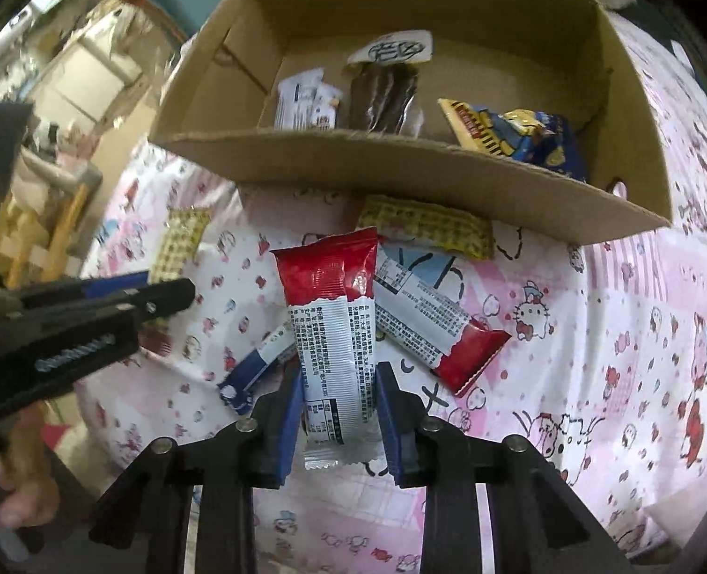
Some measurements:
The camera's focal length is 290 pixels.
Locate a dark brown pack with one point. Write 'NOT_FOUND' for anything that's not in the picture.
x=383, y=96
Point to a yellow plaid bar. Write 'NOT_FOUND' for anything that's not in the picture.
x=425, y=225
